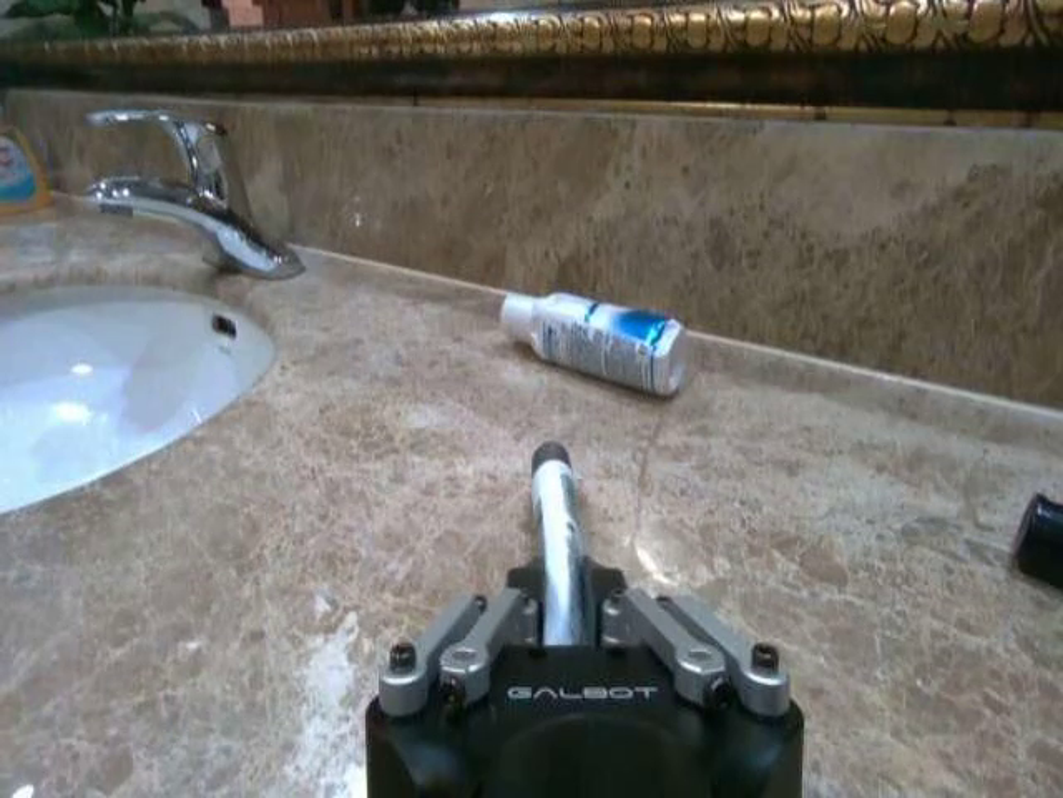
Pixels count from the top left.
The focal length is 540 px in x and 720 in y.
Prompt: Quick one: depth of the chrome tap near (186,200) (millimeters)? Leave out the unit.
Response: 532

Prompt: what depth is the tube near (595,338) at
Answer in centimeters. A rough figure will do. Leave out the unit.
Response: 37

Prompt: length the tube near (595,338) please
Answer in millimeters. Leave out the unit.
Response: 142

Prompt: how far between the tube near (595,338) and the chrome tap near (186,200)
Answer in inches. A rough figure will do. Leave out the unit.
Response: 17

